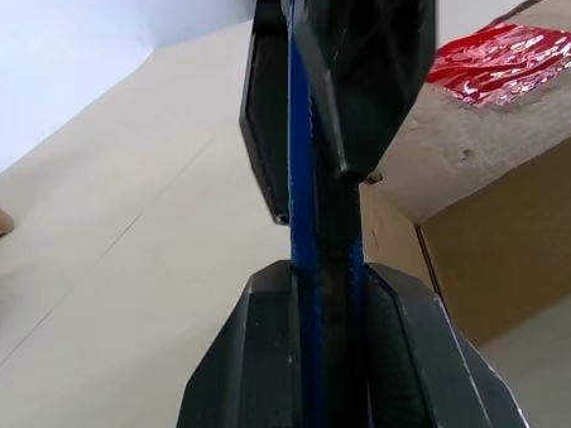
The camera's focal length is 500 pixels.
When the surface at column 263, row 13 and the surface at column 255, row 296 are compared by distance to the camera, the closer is the surface at column 255, row 296.
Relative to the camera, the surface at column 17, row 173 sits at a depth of 71.1 cm.
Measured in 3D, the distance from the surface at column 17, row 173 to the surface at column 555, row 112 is 72.8 cm.
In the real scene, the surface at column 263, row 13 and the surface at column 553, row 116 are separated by 9.0 cm, point to point.
